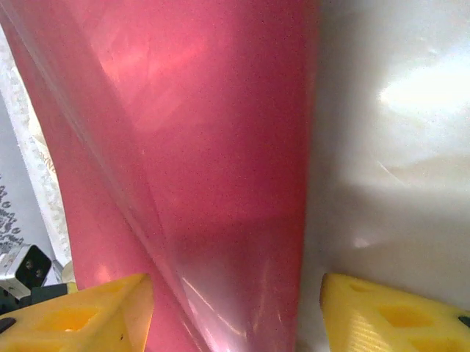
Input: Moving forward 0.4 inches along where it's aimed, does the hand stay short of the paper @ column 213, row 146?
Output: yep
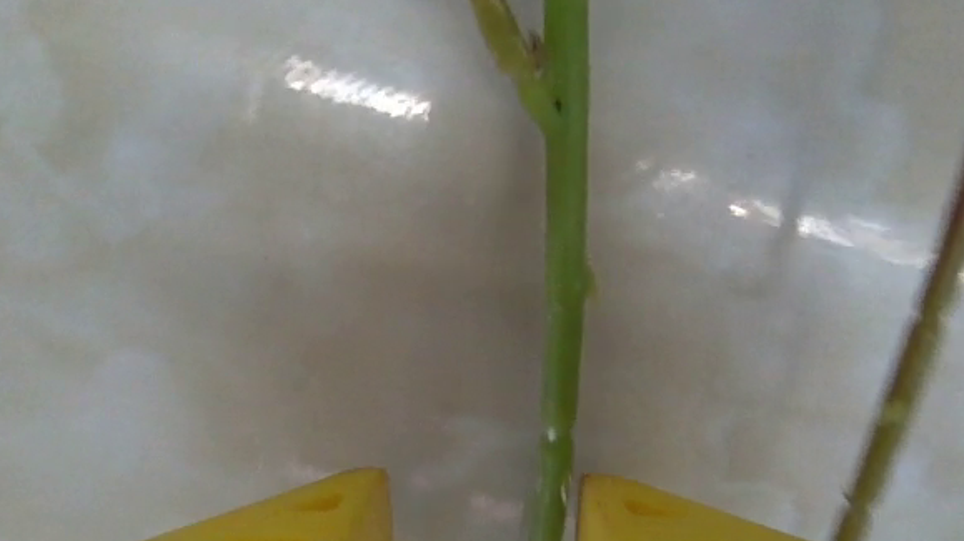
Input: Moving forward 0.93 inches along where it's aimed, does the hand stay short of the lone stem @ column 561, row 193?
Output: nope
